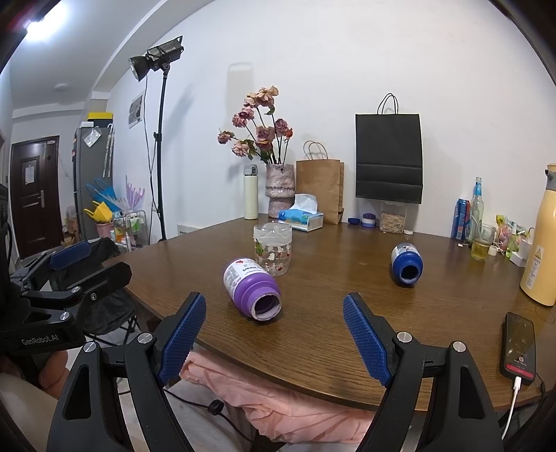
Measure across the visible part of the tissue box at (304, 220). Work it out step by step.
True size ≈ 16.1 cm
Edge pixels: (278, 217), (322, 223)
Size in pixels = √((322 - 278)² + (223 - 217)²) = 44 px
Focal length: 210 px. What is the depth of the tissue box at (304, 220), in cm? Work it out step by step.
Distance = focal length × true size / size in pixels = 210 × 16.1 / 44 = 76.8 cm
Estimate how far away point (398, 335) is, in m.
0.07
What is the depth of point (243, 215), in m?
1.19
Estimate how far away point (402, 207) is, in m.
0.69
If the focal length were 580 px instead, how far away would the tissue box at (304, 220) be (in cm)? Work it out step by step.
Distance = focal length × true size / size in pixels = 580 × 16.1 / 44 = 212.2 cm
